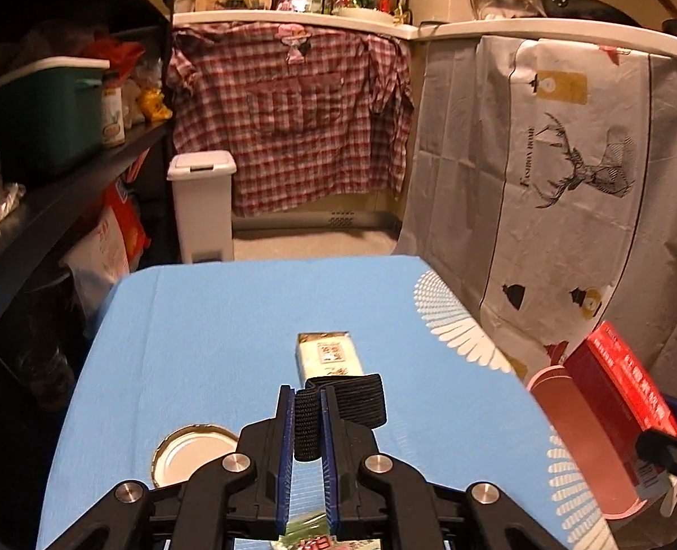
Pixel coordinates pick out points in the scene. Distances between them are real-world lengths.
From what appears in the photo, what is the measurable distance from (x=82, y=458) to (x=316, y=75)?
45.69 inches

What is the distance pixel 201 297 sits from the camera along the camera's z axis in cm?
40.8

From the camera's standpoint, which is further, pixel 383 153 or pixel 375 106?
pixel 383 153

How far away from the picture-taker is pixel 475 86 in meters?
0.762

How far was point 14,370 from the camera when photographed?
0.296 meters

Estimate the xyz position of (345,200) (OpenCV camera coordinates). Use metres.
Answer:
(0.030, -0.294, 1.342)

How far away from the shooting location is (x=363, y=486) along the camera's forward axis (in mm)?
69

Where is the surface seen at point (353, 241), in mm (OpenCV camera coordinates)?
(58, -131, 1343)

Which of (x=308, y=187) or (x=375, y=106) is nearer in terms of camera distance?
(x=375, y=106)

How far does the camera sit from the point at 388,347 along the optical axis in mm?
373

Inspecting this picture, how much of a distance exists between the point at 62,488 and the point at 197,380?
0.167 meters

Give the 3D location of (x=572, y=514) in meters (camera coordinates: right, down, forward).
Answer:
(0.216, 0.201, 0.198)

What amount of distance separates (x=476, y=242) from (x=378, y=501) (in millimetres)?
846

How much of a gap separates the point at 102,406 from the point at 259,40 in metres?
1.087

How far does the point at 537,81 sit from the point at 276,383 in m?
0.680

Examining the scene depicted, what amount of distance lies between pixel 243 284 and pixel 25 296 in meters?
0.336

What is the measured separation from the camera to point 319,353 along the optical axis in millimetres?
314

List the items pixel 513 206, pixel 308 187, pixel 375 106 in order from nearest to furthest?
pixel 513 206 < pixel 375 106 < pixel 308 187

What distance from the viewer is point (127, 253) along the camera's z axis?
692 mm

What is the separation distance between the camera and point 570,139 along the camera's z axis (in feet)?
1.598

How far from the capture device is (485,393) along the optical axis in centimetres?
32.4

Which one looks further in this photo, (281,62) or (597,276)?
(281,62)

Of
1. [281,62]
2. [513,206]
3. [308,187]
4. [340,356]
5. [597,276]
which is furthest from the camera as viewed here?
[308,187]
